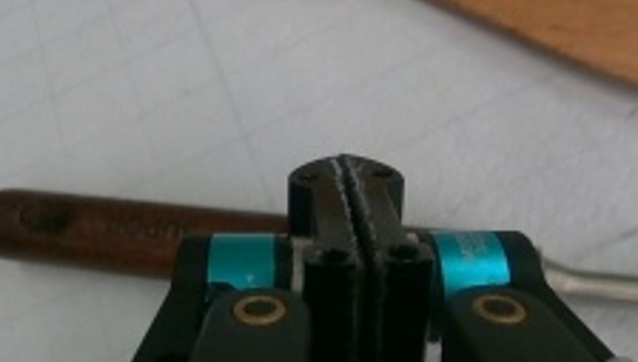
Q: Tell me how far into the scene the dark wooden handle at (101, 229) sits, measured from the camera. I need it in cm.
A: 13.5 centimetres
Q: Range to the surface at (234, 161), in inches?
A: 6.1 inches
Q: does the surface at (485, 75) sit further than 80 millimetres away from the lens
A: Yes
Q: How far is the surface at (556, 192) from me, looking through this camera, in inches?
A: 5.4 inches
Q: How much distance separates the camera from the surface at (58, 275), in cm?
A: 15.1 centimetres
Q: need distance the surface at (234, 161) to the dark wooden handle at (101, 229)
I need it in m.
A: 0.037 metres
